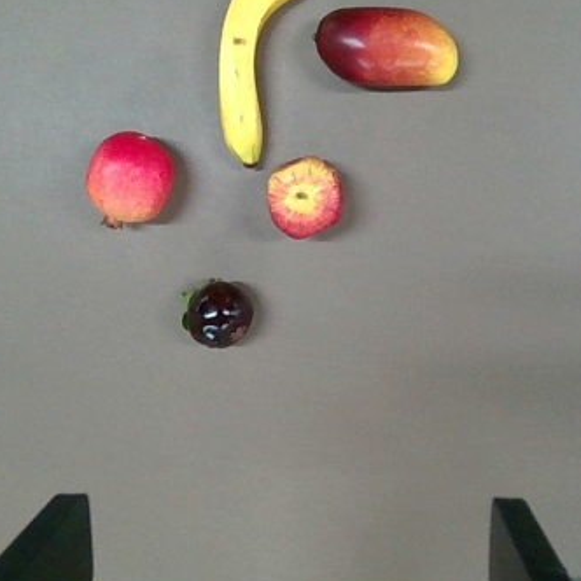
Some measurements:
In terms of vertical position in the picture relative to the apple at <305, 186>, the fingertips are further down.
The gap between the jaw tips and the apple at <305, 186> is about 42.6 centimeters.
